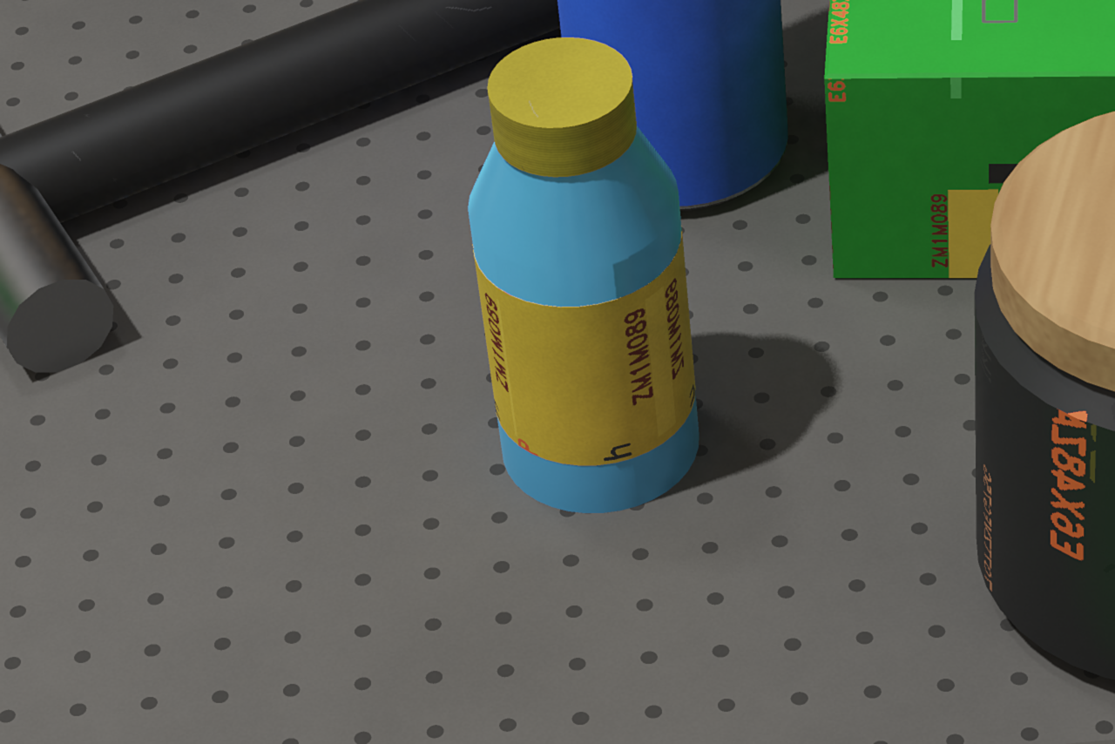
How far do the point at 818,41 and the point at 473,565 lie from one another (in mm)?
198

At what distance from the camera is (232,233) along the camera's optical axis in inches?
32.79

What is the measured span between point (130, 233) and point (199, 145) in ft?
0.09

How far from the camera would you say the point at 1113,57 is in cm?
75.4

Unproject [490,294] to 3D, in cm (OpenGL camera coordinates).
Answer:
(-1.4, 1.6, -72.0)

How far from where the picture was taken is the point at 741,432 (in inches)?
30.14

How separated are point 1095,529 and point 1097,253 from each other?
5.6 centimetres

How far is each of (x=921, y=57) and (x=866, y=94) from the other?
0.01m

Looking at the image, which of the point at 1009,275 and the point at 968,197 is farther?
the point at 968,197

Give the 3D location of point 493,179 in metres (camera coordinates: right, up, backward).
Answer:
(-0.013, 0.040, -0.706)

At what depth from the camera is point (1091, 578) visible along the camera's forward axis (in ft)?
2.22

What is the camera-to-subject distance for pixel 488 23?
85.9cm

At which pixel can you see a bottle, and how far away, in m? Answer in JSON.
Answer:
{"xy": [582, 284], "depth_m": 0.705}

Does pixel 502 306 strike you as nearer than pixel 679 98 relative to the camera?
Yes

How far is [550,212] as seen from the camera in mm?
698

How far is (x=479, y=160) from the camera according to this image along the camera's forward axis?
845 millimetres

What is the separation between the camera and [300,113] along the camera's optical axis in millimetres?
846

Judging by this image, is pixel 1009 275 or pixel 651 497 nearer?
pixel 1009 275
